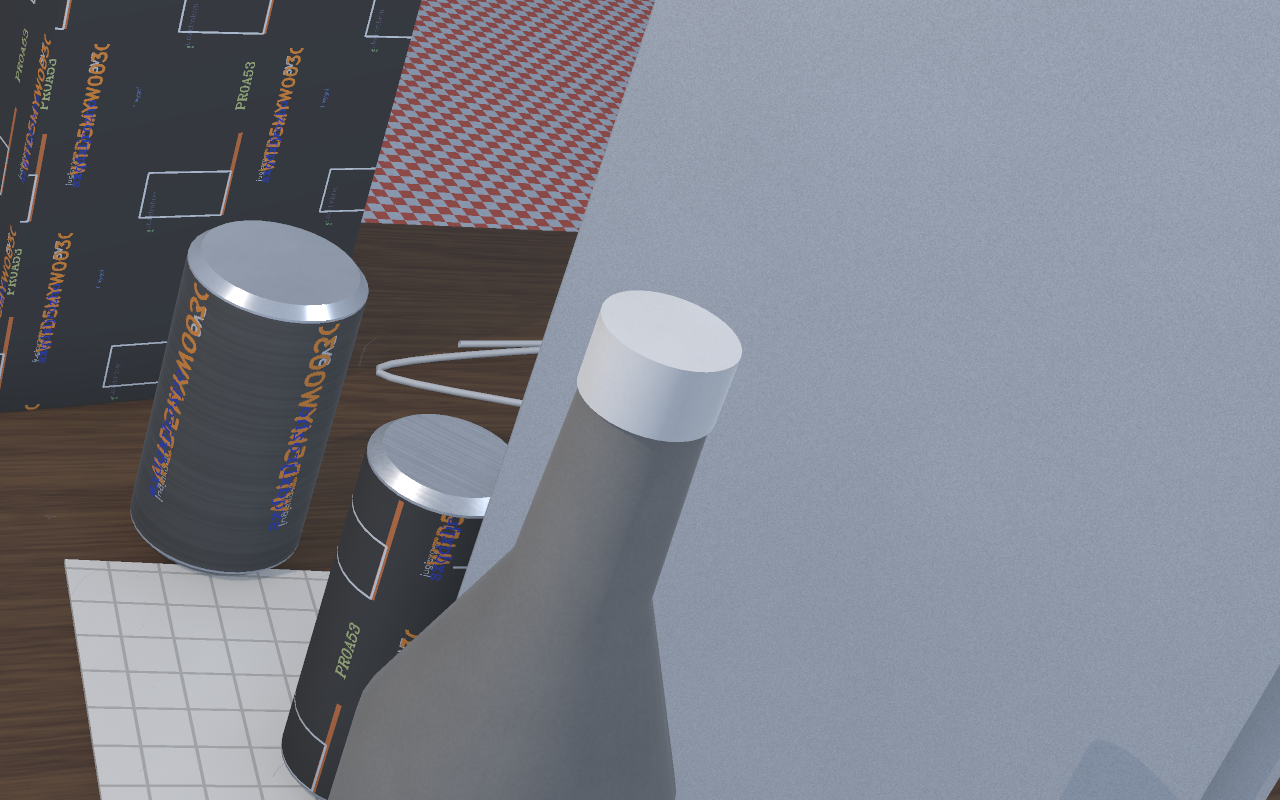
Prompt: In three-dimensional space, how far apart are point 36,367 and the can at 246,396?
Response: Roughly 13.4 cm

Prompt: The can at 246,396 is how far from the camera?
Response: Roughly 75.9 cm

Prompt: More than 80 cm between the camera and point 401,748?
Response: No

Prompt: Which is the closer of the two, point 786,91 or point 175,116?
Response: Point 786,91

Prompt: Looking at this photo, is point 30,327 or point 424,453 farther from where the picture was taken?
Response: Point 30,327

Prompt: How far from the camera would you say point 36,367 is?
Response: Roughly 84.8 cm

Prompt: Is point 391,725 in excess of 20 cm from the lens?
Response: Yes

